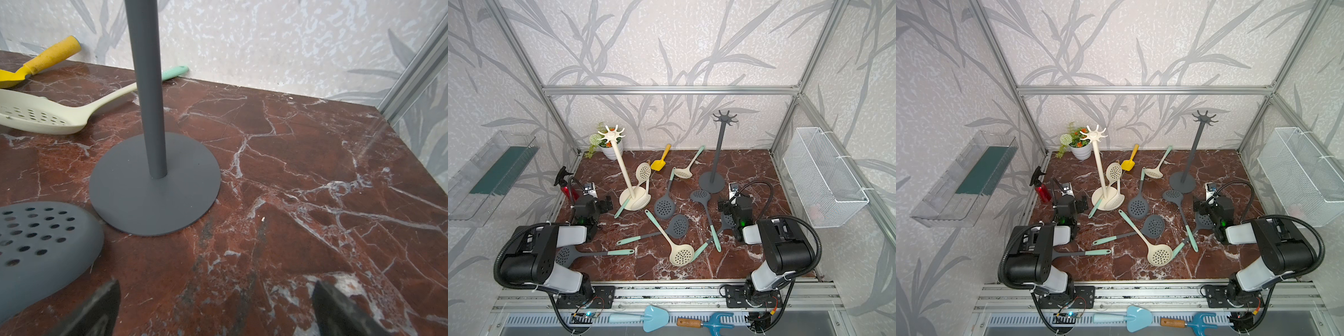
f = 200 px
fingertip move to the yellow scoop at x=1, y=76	33.8 centimetres left; 8.2 centimetres up; 27.7 centimetres forward
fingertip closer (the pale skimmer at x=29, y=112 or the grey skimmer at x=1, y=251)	the grey skimmer
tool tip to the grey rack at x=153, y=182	14.2 centimetres
